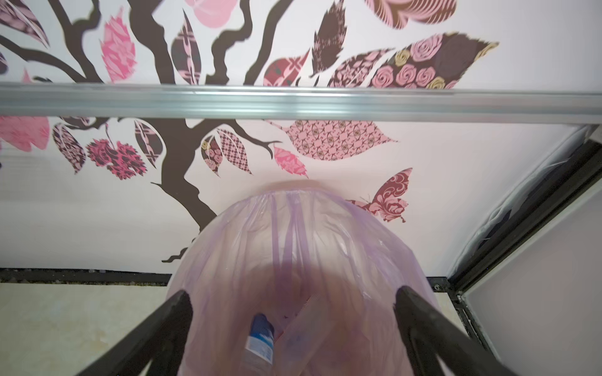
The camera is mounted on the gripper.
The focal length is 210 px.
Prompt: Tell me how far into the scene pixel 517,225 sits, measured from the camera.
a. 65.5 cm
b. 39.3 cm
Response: b

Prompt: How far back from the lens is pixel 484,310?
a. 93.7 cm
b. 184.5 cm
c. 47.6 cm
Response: c

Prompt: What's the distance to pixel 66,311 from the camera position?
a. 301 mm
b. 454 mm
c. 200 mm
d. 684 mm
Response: b

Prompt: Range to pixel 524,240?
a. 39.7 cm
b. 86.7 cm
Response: a

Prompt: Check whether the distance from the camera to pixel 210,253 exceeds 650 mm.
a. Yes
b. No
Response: b

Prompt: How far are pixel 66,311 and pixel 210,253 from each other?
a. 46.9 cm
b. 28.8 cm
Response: a

